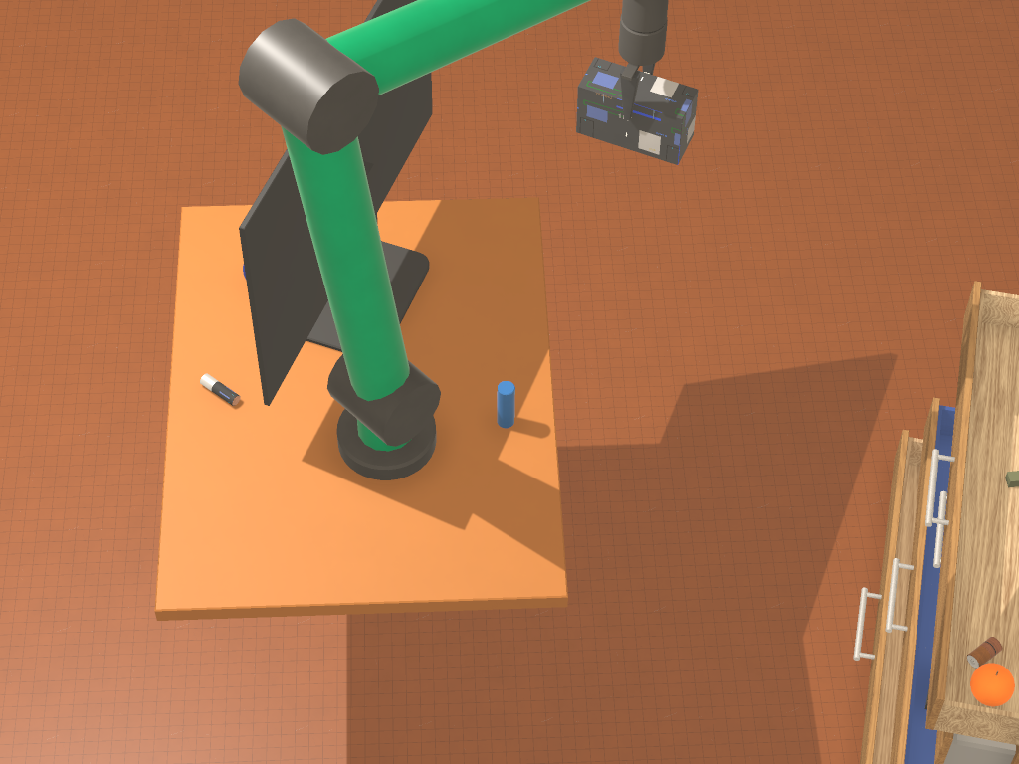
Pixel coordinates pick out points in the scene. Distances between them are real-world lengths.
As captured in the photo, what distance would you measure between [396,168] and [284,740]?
1.030m

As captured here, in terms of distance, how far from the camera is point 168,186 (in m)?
4.279

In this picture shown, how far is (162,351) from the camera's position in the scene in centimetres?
401.9

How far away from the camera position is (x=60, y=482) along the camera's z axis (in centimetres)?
383.2

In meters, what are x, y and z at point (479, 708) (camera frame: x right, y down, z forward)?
(-0.052, 0.565, 3.560)

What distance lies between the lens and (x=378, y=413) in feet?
9.333

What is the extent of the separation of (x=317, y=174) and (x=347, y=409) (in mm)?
564

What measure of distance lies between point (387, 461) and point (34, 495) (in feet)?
3.701

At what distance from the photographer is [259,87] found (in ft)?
7.606

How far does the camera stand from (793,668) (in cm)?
361.3

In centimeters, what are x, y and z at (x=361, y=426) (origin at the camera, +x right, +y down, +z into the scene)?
(-21.0, 6.3, 293.0)

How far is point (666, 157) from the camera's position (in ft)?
9.700

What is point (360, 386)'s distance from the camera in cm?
282.8

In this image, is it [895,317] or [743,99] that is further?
[743,99]

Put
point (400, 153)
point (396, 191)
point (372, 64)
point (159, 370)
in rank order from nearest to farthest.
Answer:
1. point (372, 64)
2. point (400, 153)
3. point (159, 370)
4. point (396, 191)

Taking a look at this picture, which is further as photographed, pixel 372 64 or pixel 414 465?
pixel 414 465

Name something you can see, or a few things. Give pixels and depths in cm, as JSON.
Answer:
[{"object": "cylinder", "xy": [506, 404], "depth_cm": 297.0}]

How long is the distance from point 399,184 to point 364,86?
77.78 inches
